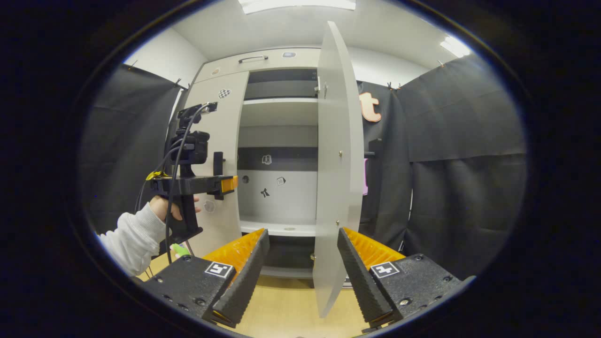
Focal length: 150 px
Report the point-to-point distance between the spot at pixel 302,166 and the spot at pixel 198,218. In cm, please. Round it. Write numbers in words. forty-nine centimetres
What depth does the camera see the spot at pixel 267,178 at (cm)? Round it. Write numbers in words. sixty-eight centimetres
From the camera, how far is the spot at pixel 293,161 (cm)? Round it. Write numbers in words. sixty-seven centimetres
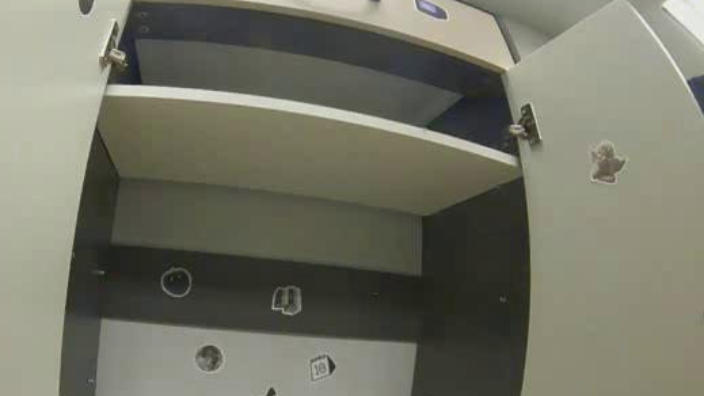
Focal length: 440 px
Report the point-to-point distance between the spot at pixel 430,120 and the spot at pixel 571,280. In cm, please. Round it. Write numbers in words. thirty-three centimetres
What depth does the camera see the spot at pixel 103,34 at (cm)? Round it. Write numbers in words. twenty-eight centimetres
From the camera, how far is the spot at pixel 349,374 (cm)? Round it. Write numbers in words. fifty-two centimetres
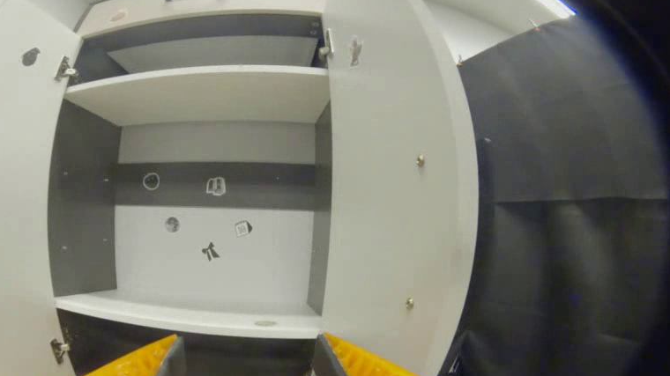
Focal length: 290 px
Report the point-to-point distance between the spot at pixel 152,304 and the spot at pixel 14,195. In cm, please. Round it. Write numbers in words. thirty-six centimetres
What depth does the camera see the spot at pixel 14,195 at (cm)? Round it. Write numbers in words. twenty-one centimetres
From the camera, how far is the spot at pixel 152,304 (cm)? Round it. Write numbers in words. forty-three centimetres
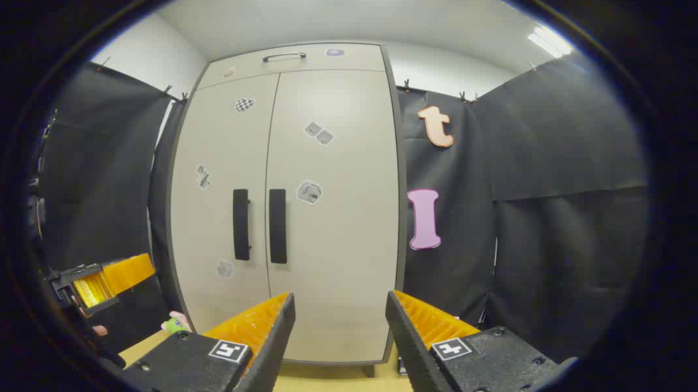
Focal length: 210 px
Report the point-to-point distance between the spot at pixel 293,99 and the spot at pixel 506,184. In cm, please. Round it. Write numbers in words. one hundred four centimetres
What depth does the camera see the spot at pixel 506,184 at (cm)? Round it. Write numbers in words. eighty-five centimetres
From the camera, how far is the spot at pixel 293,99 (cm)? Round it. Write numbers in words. forty centimetres
